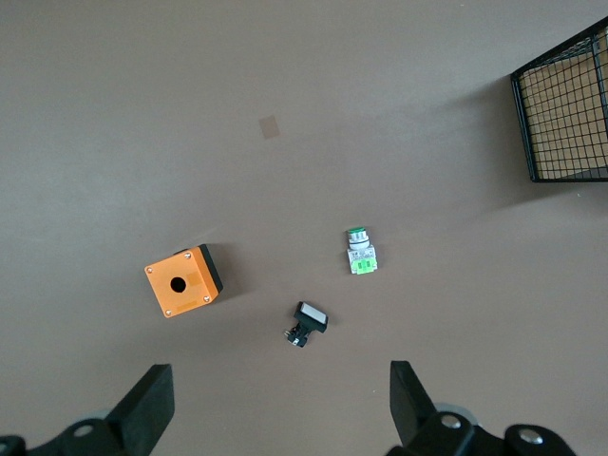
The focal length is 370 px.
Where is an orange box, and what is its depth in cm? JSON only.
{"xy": [184, 279], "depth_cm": 49.6}
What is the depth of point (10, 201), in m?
0.55
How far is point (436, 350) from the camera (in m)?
0.56
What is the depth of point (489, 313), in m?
0.56
